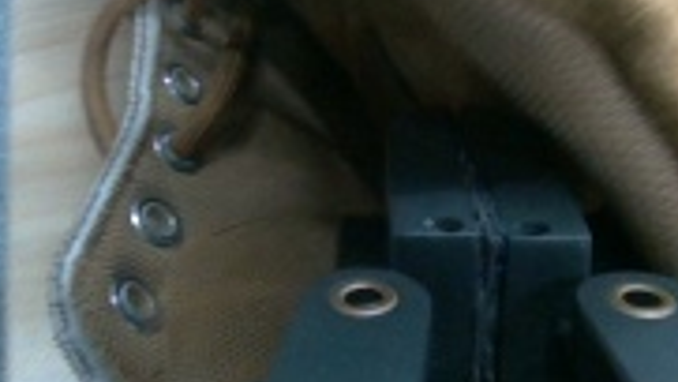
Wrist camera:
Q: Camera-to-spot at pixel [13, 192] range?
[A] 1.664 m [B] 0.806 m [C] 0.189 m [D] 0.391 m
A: [C] 0.189 m
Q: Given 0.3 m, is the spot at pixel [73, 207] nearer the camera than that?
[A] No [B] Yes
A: [B] Yes
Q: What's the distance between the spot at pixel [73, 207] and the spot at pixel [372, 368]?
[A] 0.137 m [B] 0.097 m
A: [A] 0.137 m
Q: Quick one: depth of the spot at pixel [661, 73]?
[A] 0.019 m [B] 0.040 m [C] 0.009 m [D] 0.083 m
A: [D] 0.083 m
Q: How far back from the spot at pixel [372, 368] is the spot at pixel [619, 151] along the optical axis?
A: 0.020 m.
